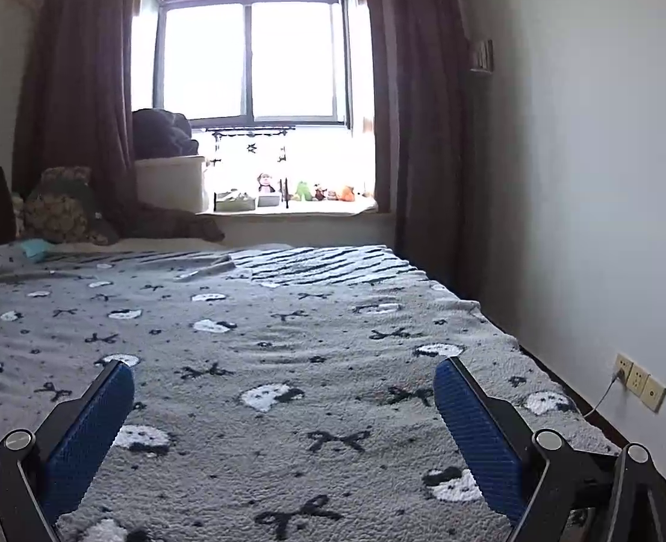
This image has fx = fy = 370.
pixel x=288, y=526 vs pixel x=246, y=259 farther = Pixel x=246, y=259.
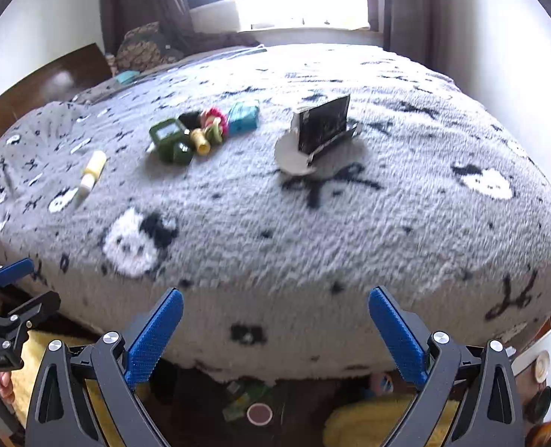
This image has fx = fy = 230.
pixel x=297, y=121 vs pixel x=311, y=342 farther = Pixel x=297, y=121.
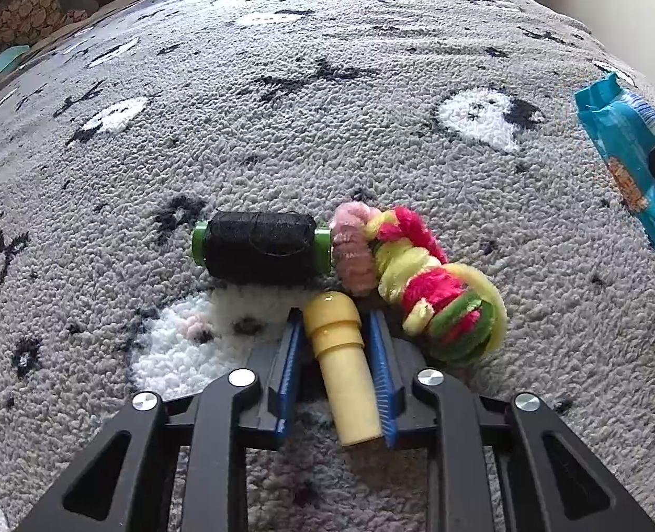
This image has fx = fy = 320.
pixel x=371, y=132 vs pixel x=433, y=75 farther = Pixel x=433, y=75.
